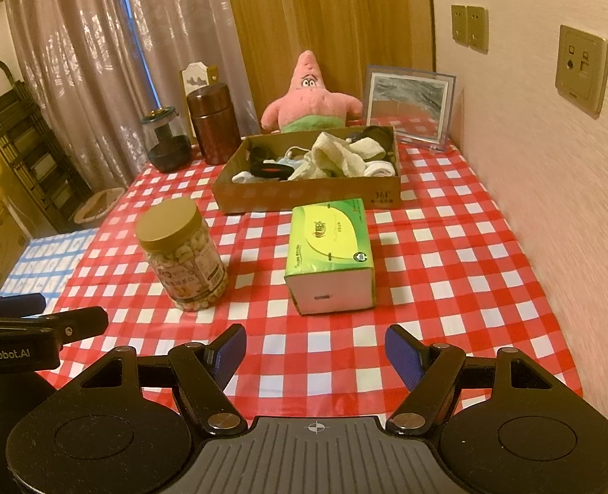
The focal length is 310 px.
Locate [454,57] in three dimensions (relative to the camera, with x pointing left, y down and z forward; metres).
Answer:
(-0.337, -0.435, 0.564)

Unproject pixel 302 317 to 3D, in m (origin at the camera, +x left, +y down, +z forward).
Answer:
(0.002, 0.089, 0.395)

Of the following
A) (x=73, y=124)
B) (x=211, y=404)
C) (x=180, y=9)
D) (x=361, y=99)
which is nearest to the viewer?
(x=211, y=404)

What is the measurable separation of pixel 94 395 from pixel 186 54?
1.83 meters

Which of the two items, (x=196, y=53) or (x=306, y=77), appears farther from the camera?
(x=196, y=53)

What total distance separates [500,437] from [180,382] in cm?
7.5

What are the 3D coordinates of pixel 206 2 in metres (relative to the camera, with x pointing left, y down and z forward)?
(0.518, -1.269, 1.211)

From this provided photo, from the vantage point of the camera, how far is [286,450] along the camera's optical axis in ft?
0.16

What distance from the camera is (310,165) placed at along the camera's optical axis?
0.52 m

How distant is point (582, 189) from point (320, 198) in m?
0.41

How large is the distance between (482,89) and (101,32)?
77.53 inches

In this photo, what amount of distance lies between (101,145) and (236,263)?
6.450 feet

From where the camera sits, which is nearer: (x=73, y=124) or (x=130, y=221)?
(x=130, y=221)

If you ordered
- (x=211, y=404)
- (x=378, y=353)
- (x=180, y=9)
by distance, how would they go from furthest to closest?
(x=180, y=9) → (x=378, y=353) → (x=211, y=404)

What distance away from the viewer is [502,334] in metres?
0.32

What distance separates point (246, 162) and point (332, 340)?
479 millimetres

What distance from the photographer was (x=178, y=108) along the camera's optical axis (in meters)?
1.58

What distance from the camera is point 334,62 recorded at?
71.8 centimetres

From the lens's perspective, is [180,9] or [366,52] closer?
[366,52]

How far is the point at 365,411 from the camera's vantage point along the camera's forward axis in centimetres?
29.1

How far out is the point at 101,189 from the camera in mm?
2063

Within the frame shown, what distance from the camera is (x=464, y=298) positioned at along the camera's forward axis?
367 millimetres

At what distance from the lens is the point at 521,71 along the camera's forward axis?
1.071ft
